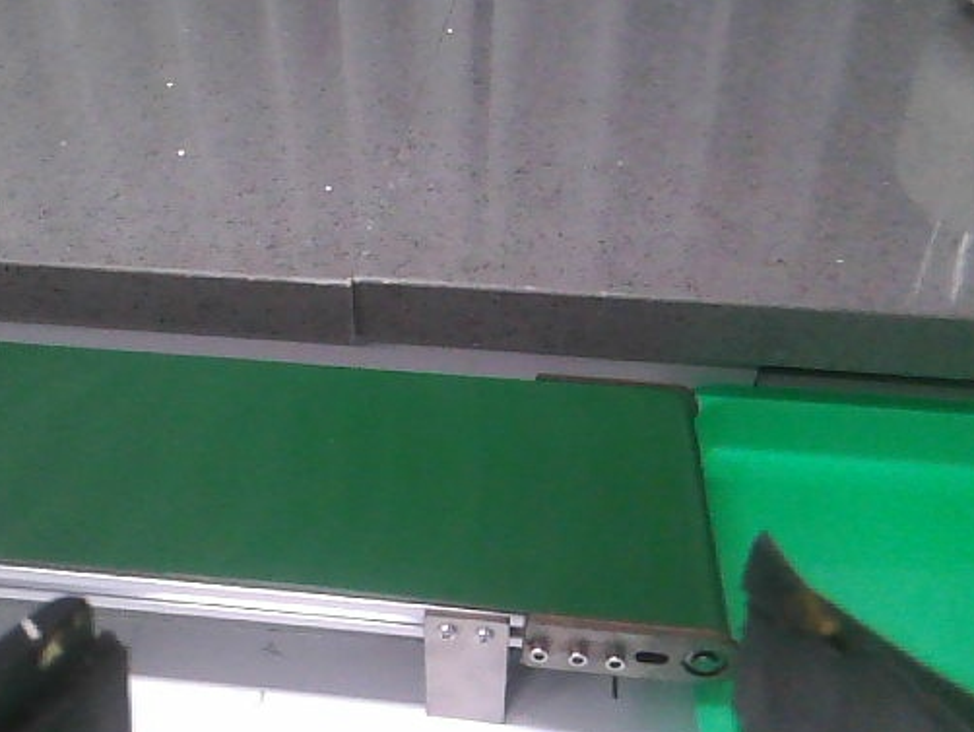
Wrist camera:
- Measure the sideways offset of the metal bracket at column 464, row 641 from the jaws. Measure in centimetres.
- For the metal bracket at column 464, row 641: 1.9 cm right.
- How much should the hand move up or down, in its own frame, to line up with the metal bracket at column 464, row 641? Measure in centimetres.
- Go 15.4 cm down.
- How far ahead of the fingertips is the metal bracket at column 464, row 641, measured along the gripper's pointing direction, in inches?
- Looks like 8.8 in.
